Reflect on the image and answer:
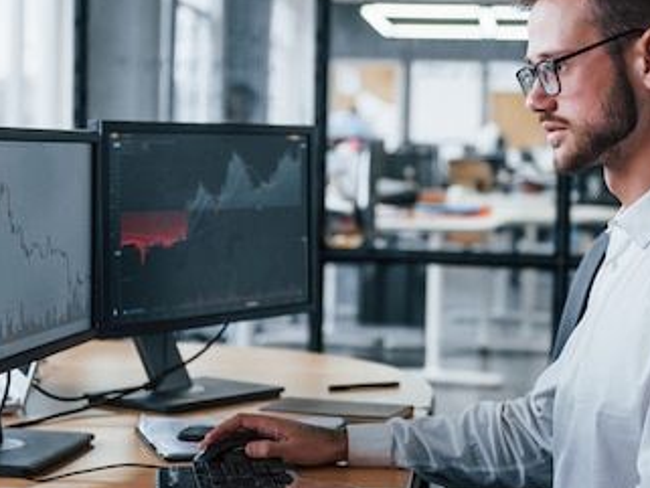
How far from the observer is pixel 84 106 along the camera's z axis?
3.60 meters

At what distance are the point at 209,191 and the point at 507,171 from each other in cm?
148

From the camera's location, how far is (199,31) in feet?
11.9

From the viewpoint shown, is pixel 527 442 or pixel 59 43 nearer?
pixel 527 442

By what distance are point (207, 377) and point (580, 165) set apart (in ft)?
3.64

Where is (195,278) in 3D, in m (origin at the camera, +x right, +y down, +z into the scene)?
(-0.24, 0.06, 2.45)

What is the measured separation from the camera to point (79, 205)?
220 cm

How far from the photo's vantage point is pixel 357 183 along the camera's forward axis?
3.58 meters

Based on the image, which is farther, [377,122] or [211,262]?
[377,122]

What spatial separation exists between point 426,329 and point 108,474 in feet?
6.44

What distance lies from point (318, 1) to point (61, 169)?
158 cm

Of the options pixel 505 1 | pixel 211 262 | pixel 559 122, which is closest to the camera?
pixel 559 122

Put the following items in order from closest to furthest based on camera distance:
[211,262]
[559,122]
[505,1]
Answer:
[559,122], [211,262], [505,1]

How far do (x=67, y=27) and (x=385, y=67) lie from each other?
0.89 m

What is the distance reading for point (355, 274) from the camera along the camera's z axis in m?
3.64

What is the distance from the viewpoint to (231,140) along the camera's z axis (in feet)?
8.17

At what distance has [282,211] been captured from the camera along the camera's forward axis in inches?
103

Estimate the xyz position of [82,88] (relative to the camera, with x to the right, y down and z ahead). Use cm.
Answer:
(-66, -42, 361)

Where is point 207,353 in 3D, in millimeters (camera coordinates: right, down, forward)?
(-260, 242, 2957)

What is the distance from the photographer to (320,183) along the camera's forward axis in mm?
3553

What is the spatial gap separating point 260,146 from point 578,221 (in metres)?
1.33

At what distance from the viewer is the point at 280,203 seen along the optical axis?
2603 millimetres

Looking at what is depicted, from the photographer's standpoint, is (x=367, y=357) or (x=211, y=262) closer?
(x=211, y=262)
